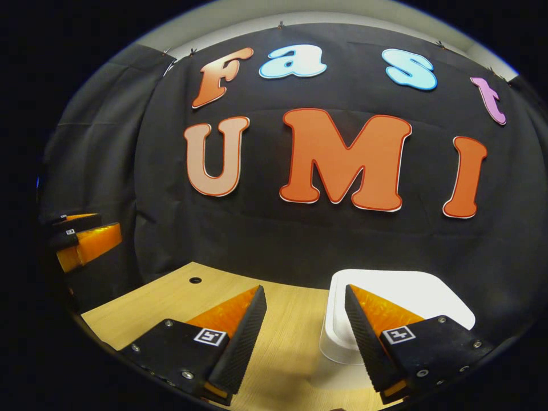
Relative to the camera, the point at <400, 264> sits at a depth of 18.3 inches.
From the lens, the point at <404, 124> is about 13.4 inches away.
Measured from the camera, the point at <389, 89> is 12.7 inches away.
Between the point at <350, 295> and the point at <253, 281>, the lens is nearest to the point at <350, 295>.
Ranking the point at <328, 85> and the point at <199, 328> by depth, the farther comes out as the point at <328, 85>.
